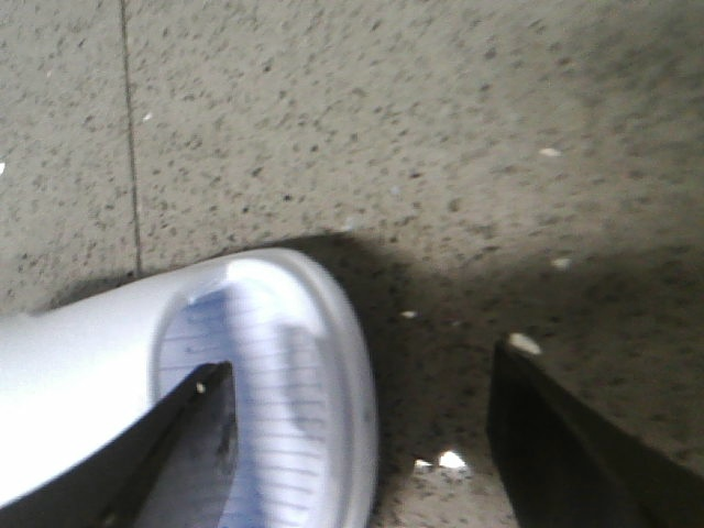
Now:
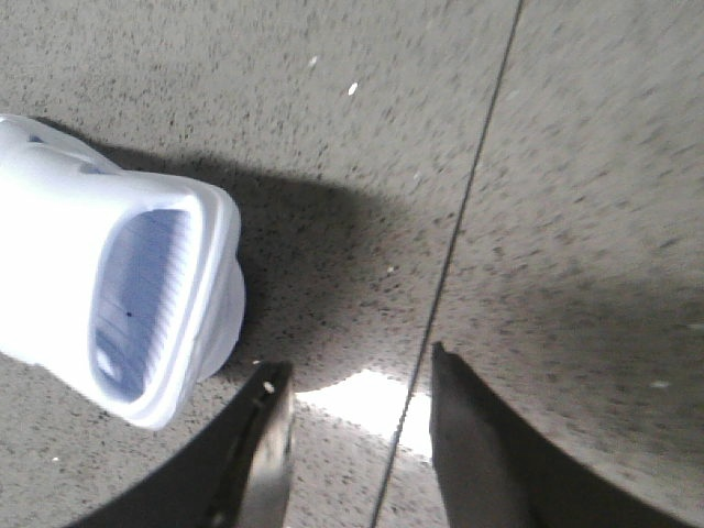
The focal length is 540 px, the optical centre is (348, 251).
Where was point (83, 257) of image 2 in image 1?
out of view
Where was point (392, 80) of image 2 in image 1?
[34, 140]
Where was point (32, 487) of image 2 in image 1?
out of view
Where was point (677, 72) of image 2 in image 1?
[289, 28]
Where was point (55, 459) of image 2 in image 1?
out of view
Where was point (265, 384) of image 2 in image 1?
on the gripper
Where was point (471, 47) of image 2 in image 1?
[96, 76]
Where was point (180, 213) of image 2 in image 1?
moved
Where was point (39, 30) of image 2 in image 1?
out of view
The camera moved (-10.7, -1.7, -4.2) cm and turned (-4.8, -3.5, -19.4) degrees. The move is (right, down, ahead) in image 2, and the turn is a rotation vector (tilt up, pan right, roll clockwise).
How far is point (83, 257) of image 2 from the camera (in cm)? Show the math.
In image 1: out of view, so can't triangulate
Estimated depth ~ 19.4 cm
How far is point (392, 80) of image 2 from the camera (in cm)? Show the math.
In image 1: (34, 140)
Lens distortion: small
Without the rotation = (34, 140) rotated by (4.8, 3.5, 19.4) degrees = (129, 4)
Shift in x = 129 - 392 = -263 px
Pixels from centre = 129 - 348 = -219 px
Depth = (focal length * move right - pixels from centre * move ahead) / shift = (540 * (-10.7) - (-219) * (-4.2)) / (-263) = (-5778 - 919.8) / (-263) = -6697.8 / (-263) = 25.5 cm
